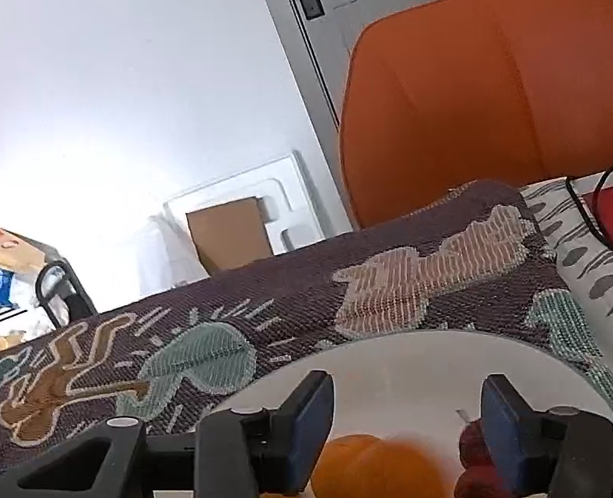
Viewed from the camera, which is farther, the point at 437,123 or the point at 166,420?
the point at 437,123

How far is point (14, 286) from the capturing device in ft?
5.793

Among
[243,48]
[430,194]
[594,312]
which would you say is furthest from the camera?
[243,48]

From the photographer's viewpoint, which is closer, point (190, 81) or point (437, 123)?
point (437, 123)

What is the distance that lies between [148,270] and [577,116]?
4.400 feet

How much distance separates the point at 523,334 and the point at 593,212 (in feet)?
0.433

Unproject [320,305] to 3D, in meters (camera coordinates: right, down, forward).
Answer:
(0.009, 0.038, 0.389)

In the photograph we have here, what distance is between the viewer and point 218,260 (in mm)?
1786

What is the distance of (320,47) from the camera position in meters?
1.560

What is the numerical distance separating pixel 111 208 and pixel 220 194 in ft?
1.328

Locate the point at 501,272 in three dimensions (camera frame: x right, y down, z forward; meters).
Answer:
(0.117, 0.014, 0.333)

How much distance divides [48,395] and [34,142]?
5.232 ft

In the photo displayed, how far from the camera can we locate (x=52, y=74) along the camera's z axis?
5.500 ft

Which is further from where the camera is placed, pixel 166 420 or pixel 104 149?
pixel 104 149

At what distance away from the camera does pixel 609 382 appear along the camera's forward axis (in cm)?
21.9

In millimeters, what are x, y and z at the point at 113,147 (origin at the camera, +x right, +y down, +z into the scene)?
(-629, -322, 1763)

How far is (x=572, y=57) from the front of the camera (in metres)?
0.626

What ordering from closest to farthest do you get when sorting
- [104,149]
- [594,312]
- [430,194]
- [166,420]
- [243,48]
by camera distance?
[594,312]
[166,420]
[430,194]
[243,48]
[104,149]

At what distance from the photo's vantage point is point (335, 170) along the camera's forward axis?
171.5cm

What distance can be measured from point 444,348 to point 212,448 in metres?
0.184

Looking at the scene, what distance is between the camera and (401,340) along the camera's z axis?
26.5cm

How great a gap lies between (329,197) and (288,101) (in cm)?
31.8

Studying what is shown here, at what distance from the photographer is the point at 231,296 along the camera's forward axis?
18.72 inches
